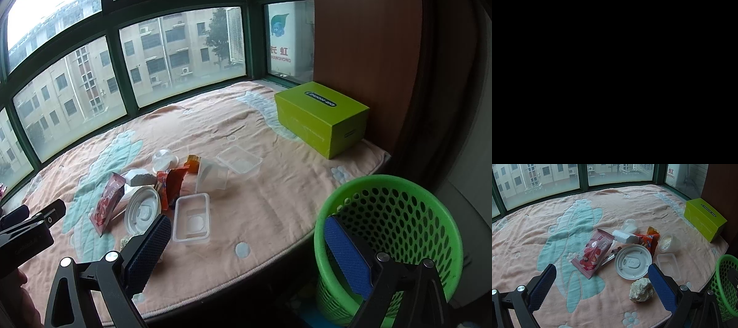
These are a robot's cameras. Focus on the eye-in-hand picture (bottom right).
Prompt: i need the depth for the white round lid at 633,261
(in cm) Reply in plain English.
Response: Relative to the camera, the white round lid at 633,261 sits at a depth of 28.4 centimeters.

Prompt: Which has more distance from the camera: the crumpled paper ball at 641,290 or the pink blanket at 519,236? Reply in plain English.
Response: Of the pink blanket at 519,236 and the crumpled paper ball at 641,290, the more remote from the camera is the pink blanket.

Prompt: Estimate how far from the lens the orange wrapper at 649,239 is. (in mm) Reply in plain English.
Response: The orange wrapper at 649,239 lies at roughly 295 millimeters from the camera.

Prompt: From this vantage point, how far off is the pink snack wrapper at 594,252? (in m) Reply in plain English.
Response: The pink snack wrapper at 594,252 lies at roughly 0.295 meters from the camera.

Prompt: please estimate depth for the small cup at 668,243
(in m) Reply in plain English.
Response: From where the picture was taken, the small cup at 668,243 is about 0.299 meters away.

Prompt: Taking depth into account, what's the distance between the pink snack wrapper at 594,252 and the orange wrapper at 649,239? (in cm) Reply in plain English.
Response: The distance separating the pink snack wrapper at 594,252 and the orange wrapper at 649,239 is roughly 15.6 centimeters.

